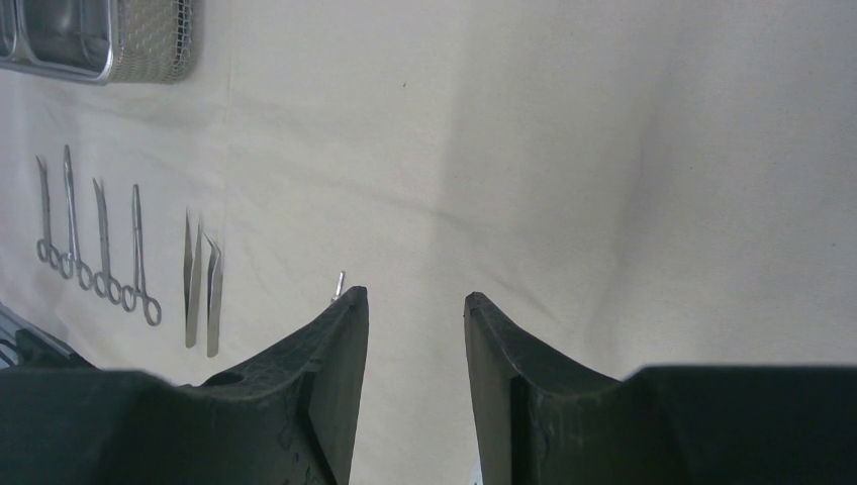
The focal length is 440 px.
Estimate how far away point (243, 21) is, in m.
0.316
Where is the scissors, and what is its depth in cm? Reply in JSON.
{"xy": [108, 285], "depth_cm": 47.5}
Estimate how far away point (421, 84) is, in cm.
25.6
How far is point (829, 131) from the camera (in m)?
0.174
